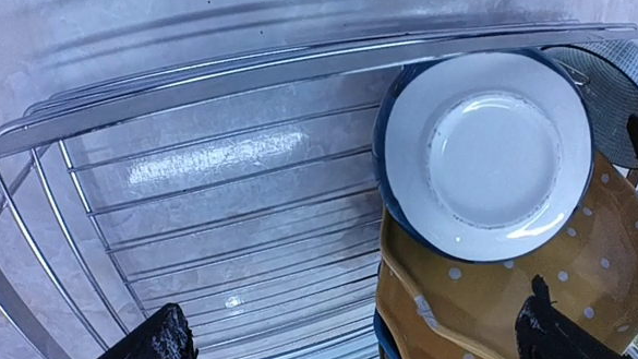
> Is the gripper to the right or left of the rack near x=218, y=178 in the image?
Right
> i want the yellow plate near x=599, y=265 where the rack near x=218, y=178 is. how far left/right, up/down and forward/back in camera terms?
23.8cm to the left / 5.4cm up / 3.6cm forward
